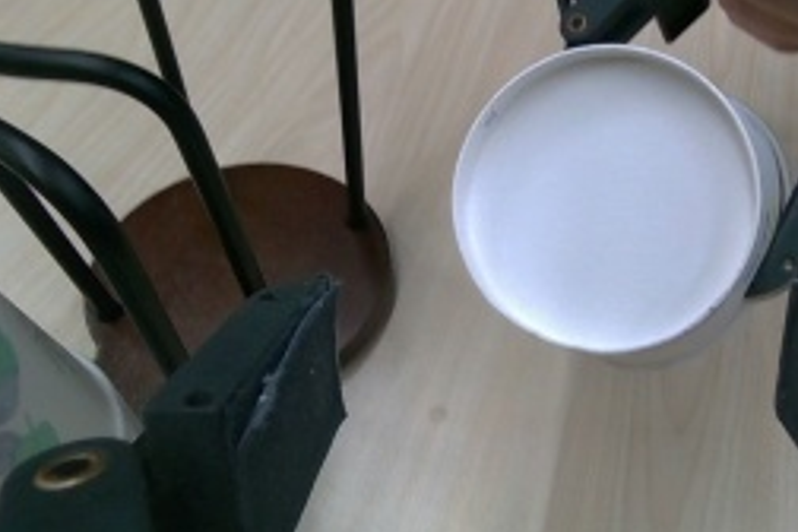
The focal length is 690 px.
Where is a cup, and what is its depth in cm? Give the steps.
Pixel: (622, 178)
Opposite edges: (468, 143), (759, 259)
Apparent size = sqrt((759 - 468)**2 + (259 - 143)**2) = 313 px
Real size ~ 5.4 cm
Distance = focal length * real size / apparent size = 690 * 5.4 / 313 = 11.9 cm
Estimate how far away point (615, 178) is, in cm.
11.8
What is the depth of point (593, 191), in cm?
11.9
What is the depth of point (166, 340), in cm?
15.0
